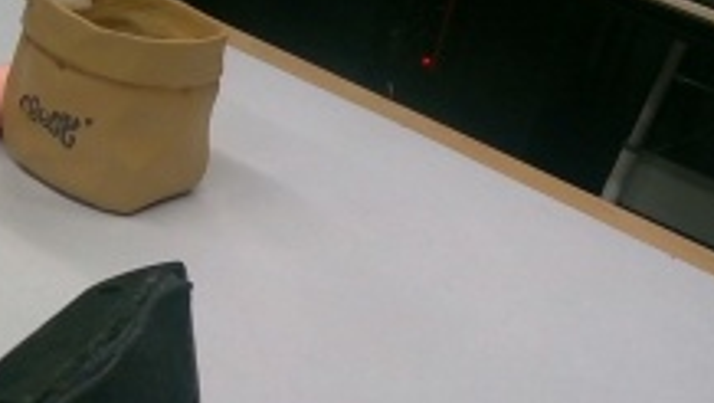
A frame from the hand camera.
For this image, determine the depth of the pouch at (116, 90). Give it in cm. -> Around 28.3 cm.
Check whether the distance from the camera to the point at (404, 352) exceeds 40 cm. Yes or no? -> No.
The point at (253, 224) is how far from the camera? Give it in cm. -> Around 32.8 cm.
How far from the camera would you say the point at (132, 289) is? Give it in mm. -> Around 88 mm.
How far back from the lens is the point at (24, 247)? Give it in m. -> Around 0.274 m.
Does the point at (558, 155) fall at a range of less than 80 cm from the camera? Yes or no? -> No.
